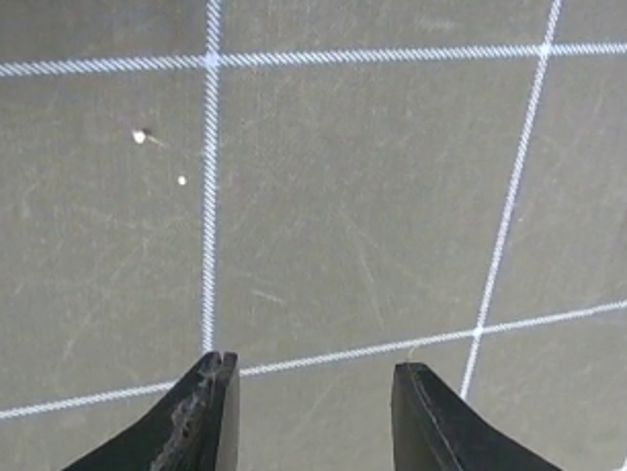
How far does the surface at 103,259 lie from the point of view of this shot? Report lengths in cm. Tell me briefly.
The surface at 103,259 appears at a camera distance of 23.1 cm.
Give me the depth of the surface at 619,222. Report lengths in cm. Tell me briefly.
Along the camera's viewing axis, the surface at 619,222 is 29.8 cm out.
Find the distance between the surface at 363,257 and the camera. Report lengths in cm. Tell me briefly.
Looking through the camera, the surface at 363,257 is about 26.4 cm away.
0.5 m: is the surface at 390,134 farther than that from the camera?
no
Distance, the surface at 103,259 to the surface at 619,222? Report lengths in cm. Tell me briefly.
The distance of the surface at 103,259 from the surface at 619,222 is about 18.7 cm.
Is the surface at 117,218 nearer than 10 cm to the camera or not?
no
